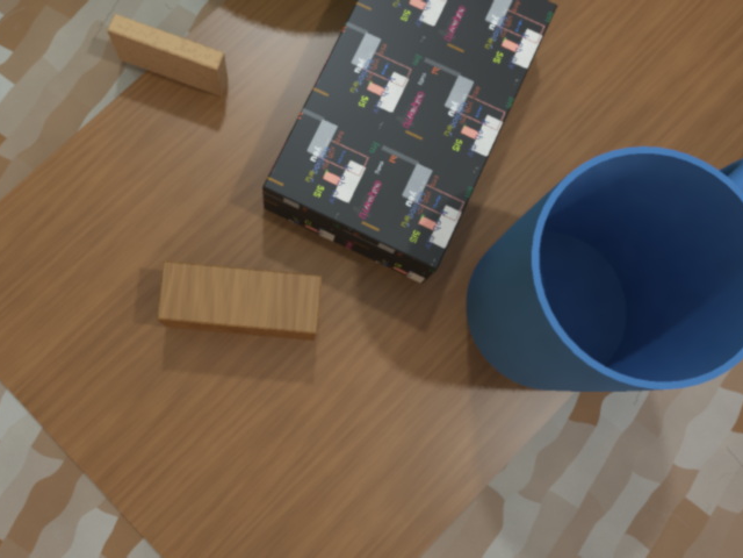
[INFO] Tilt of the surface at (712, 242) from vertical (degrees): 1°
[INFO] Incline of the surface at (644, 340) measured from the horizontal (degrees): 88°
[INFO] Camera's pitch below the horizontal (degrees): 78°
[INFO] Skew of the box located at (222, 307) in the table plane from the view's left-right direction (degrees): 4°
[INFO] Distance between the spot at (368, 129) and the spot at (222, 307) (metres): 0.112 metres
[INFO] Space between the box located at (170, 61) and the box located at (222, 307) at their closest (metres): 0.099 metres
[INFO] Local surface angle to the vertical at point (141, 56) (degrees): 0°
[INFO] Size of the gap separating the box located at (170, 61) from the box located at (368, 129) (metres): 0.048 metres
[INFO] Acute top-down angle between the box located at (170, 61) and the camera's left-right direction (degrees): 19°
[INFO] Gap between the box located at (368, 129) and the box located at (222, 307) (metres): 0.025 metres
